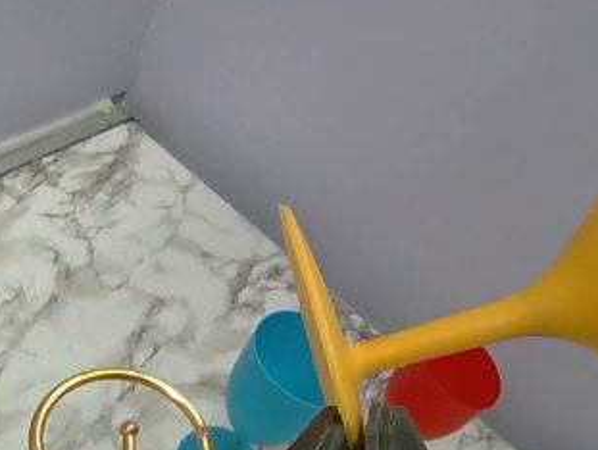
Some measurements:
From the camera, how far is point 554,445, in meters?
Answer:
That's 0.848 meters.
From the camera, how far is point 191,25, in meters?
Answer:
That's 0.869 meters.
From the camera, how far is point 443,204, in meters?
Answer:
That's 0.796 meters.
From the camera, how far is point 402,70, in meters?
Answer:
That's 0.763 meters.
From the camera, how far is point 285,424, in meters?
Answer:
That's 0.530 meters.
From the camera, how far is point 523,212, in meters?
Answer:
That's 0.753 meters.
